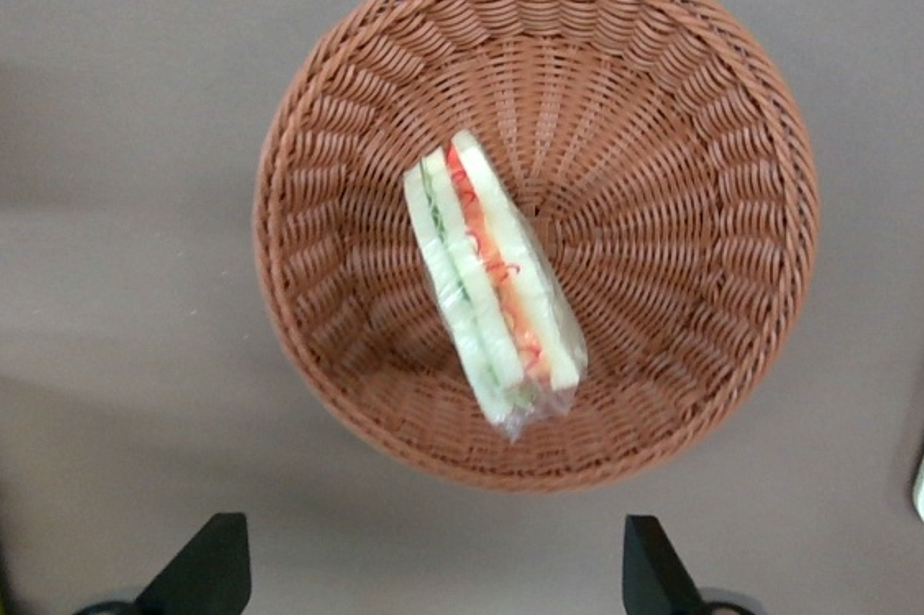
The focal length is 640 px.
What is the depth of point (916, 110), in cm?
35.2
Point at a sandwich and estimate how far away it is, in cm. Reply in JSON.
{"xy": [493, 296], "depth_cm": 29.8}
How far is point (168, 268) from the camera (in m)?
0.400
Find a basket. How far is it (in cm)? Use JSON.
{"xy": [681, 133], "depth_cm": 34.9}
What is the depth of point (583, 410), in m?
0.406
